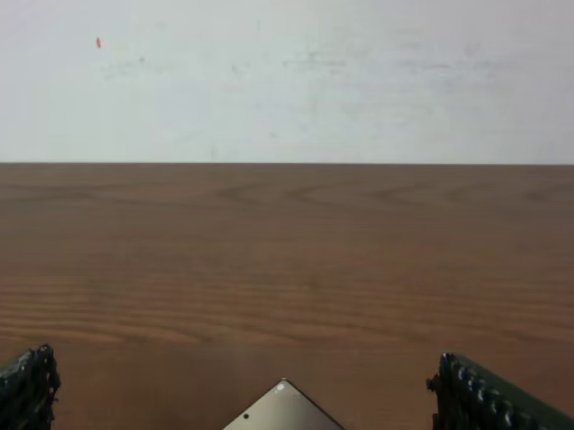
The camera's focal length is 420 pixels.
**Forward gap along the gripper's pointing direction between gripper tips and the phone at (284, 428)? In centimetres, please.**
It's 10.0cm.

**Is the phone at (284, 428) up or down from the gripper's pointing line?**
The gripper should go down.

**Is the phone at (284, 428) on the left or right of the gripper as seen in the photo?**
Hmm, right.

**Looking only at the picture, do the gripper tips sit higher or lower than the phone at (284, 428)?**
In the picture, the gripper tips appear higher than the phone at (284, 428).

